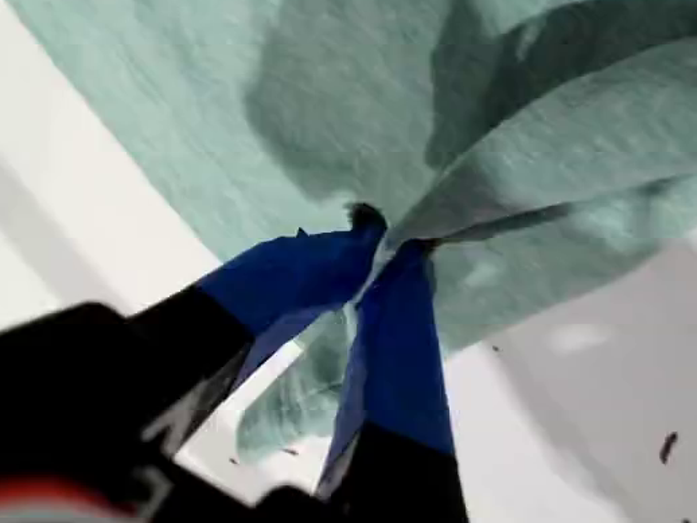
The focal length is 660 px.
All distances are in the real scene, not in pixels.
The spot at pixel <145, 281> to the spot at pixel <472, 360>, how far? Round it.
12 centimetres
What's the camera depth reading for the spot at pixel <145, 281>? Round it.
24 centimetres
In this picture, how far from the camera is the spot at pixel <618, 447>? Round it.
18 centimetres
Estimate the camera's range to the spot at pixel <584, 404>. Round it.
18 centimetres
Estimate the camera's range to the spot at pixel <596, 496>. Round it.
20 centimetres
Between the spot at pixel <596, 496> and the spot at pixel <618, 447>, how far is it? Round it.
2 centimetres
